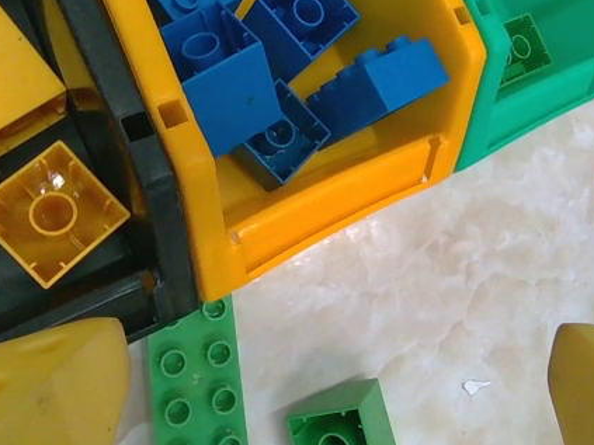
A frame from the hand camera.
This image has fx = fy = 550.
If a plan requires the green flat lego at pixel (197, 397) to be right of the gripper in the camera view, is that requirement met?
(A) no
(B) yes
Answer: (A) no
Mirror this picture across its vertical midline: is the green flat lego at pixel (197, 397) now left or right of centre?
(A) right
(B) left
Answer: (A) right
